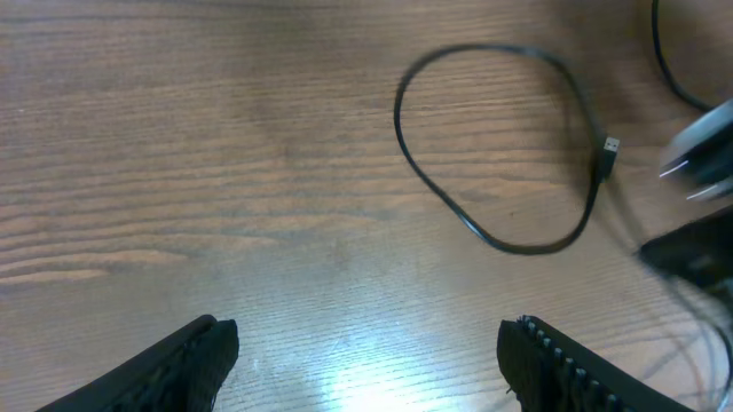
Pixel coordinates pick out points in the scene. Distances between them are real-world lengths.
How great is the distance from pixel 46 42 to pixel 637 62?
1.750 feet

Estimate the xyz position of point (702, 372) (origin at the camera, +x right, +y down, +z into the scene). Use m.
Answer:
(0.351, 0.175, 0.389)

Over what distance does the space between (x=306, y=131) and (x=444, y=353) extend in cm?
23.5

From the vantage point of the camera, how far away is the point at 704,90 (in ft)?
1.284

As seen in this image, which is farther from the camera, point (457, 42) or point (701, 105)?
point (701, 105)

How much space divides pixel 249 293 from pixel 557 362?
276 millimetres

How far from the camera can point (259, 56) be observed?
1.027ft

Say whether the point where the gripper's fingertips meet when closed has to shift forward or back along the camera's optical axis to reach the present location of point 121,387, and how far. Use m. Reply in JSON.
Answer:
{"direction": "back", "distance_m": 0.036}

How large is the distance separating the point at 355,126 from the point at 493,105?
0.133 m

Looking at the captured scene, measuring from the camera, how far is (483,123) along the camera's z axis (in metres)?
0.348

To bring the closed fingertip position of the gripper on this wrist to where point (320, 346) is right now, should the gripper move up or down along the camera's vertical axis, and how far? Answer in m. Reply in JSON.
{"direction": "down", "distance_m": 0.087}

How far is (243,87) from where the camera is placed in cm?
31.1

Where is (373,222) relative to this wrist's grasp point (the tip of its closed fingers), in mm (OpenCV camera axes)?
(5, -19, 234)

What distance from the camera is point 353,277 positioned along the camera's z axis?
32.5 cm

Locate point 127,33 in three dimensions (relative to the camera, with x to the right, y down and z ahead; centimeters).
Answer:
(-19.4, -13.9, 29.6)

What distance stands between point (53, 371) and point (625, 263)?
1.694 ft

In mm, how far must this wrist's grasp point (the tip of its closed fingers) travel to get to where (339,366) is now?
253

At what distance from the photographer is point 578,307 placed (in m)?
0.364

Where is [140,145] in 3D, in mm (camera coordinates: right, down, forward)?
(-184, -49, 297)

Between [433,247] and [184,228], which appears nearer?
[184,228]

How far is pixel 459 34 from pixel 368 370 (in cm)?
31.6

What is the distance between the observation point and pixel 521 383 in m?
0.092

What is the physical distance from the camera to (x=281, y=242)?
1.034ft

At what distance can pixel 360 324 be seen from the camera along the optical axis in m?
0.327

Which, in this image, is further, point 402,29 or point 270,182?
point 402,29
